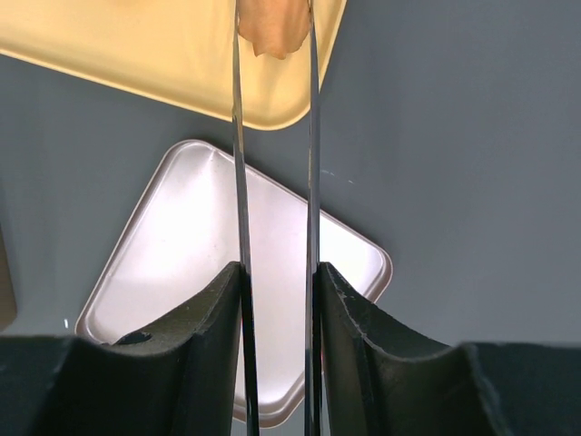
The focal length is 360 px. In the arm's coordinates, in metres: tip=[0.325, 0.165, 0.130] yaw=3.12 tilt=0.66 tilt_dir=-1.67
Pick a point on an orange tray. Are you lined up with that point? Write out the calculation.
Orange tray: pixel (164, 50)
Going straight down, the gripper lands at: (274, 215)
Error right in the image ~ -0.070 m
Error up in the image ~ 0.110 m
Image right, in the arm's axes = (cos(yaw), sin(yaw)) = (cos(3.12), sin(3.12)) = (-1.000, 0.022)
Image up, in the arm's axes = (-sin(yaw), cos(yaw)) = (-0.022, -1.000)
Move = error right * image right + error up * image up = -0.070 * (-1.000, 0.022) + 0.110 * (-0.022, -1.000) = (0.068, -0.112) m
Target = tip + move = (0.325, 0.165) + (0.068, -0.112) = (0.393, 0.053) m
Distance to move = sqrt(0.068**2 + (-0.112)**2) = 0.131 m
Lined up (within 0.02 m)? 0.131 >= 0.02, so no
